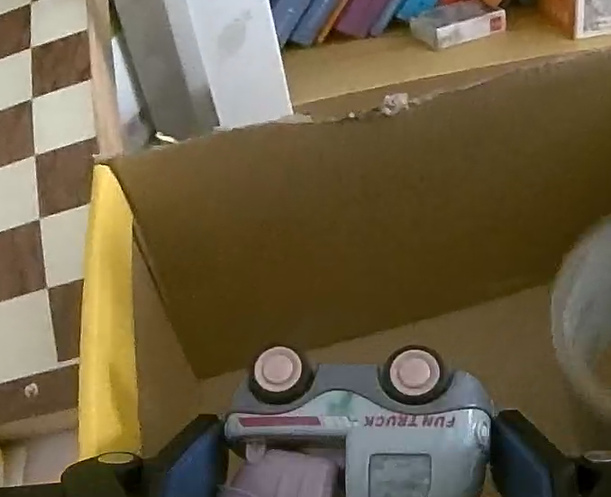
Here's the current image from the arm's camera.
Q: What is the Euclidean distance between the open yellow cardboard box at 406,218 and the grey-blue toy truck at 369,452? In mm, please. Roughly is fine. Use a full sentence.
A: Between the open yellow cardboard box at 406,218 and the grey-blue toy truck at 369,452, the distance is 134 mm.
Q: Tell me how far into the scene the open yellow cardboard box at 406,218 sits, measured from the camera. In mm, please. Roughly is fine. Use a full sentence.
A: The camera's distance to the open yellow cardboard box at 406,218 comes out to 248 mm.
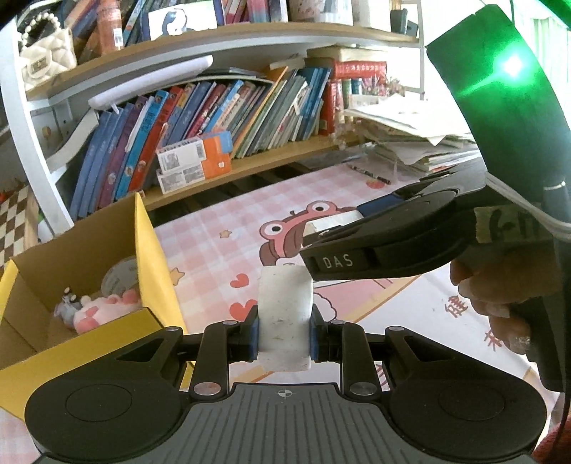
Q: What is the Euclidean distance between the upright block at 284,318 and the pink plush toy at 104,312? In mm, please. Roughly is fine. Use a full sentence.
A: Between the upright block at 284,318 and the pink plush toy at 104,312, the distance is 194 mm.
Q: Tell me how far into the scene the pink plush toy at 104,312 sits, measured from the camera. In mm, please. Roughly is fine. Use a full sentence.
A: The camera's distance to the pink plush toy at 104,312 comes out to 203 mm.
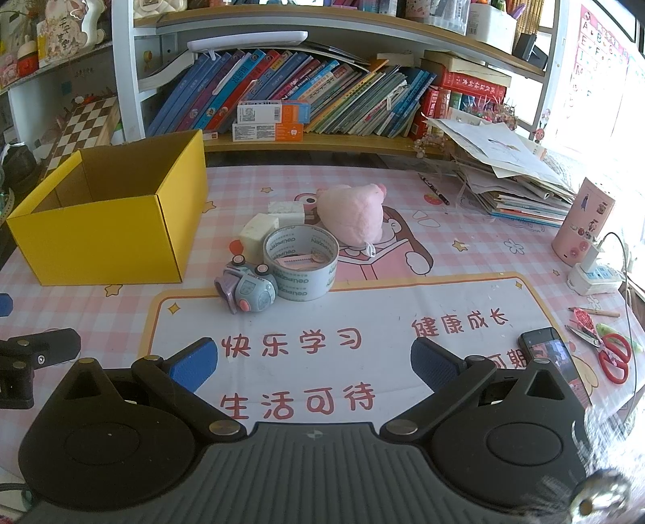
Q: What is the Euclidean distance between the small blue-grey toy at 248,292 and the pink plush toy at 353,216? In mm, please. Roughly is fine. Use a full sentence.
A: Between the small blue-grey toy at 248,292 and the pink plush toy at 353,216, the distance is 155 mm.
Q: Tell me how far into the scene the empty yellow cardboard box at 109,238 sits, measured from the camera. In mm, please. Roughly is fine. Use a full sentence.
A: The camera's distance to the empty yellow cardboard box at 109,238 comes out to 270 mm.
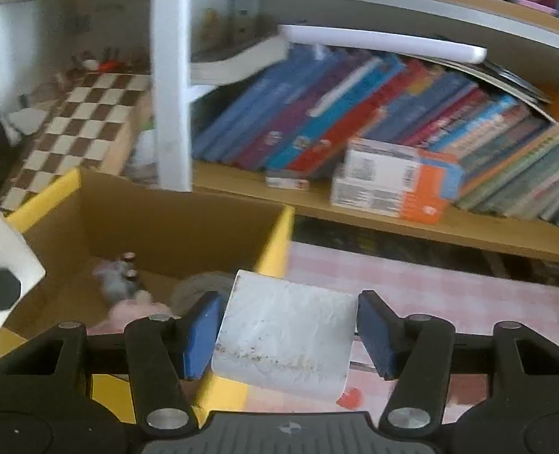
Q: What is the Euclidean distance between the cardboard box at 169,220 and pixel 98,213? In mm, please. Roughly is fine. Use a full sentence.
A: Between the cardboard box at 169,220 and pixel 98,213, the distance is 91 mm.
Q: Tell me how far into the scene the cardboard box at 169,220 sits, measured from the camera. In mm, please. Roughly is fine. Use a full sentence.
A: The camera's distance to the cardboard box at 169,220 comes out to 392 mm.
